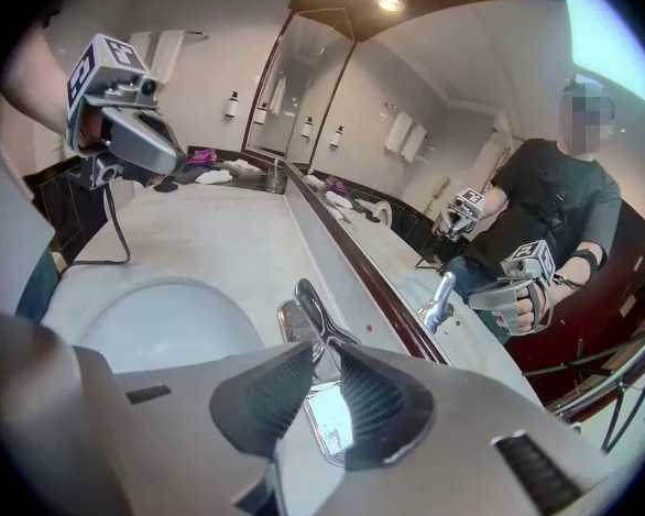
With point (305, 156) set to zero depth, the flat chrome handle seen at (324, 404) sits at -1.069 m.
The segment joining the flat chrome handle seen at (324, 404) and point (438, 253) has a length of 2.107 m.
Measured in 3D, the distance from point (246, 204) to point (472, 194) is 0.785 m.
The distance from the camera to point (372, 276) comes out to 0.249 m.
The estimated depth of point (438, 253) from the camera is 1.744 m.
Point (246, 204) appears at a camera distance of 0.602 m.
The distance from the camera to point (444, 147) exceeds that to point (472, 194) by 0.851 m.
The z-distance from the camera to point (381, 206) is 1.454 m.
